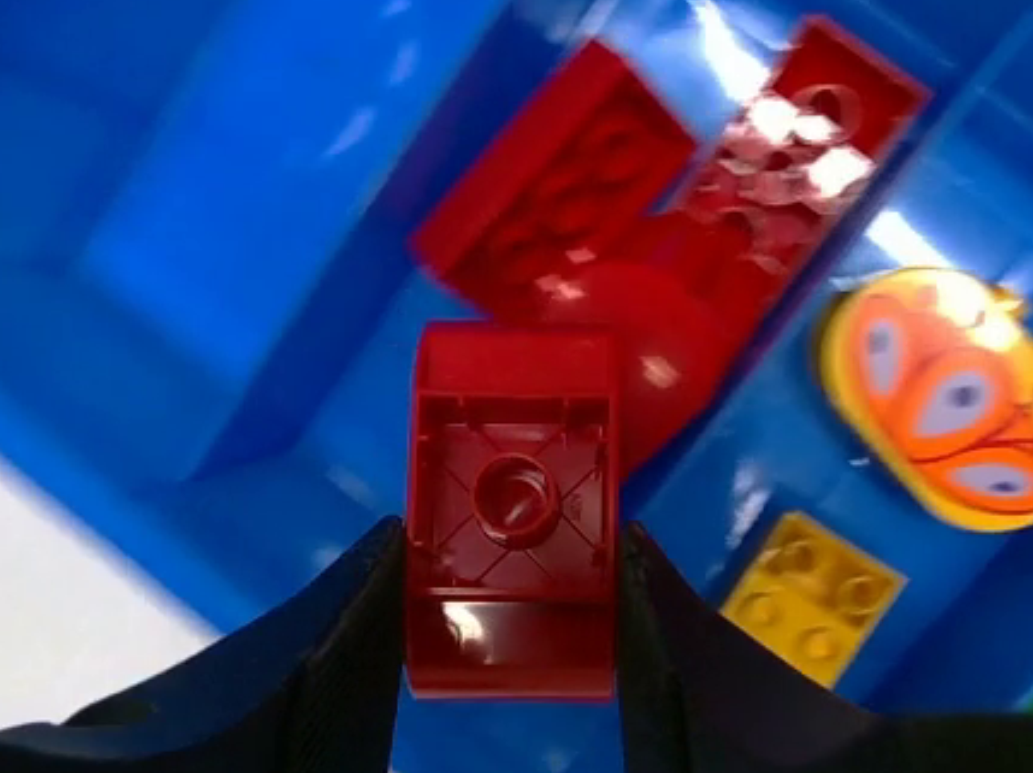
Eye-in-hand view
Turned upside down by a half turn, would the image show the yellow brick at 815,581 in its right half?
Options: no | yes
Answer: no
To have a horizontal scan of the image reach the red lego at 509,571 before the yellow brick at 815,581, should it begin at the right or left edge?
Options: right | left
Answer: left
If the rule is 'grab the yellow brick at 815,581 unless it is closer to the camera than the red lego at 509,571', should the yellow brick at 815,581 be grabbed?
Options: yes | no
Answer: yes
